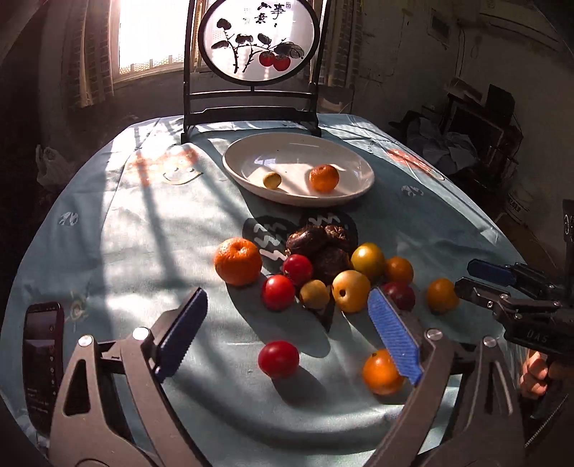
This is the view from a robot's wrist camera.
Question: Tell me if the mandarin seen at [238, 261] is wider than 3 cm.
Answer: Yes

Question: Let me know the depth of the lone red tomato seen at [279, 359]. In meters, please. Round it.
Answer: 0.14 m

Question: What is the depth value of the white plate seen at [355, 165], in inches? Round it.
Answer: 16 in

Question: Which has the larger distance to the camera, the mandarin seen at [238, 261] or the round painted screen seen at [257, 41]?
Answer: The round painted screen

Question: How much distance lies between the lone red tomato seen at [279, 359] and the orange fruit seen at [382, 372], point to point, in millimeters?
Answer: 77 mm

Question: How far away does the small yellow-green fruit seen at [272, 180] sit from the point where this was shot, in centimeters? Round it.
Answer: 31 cm

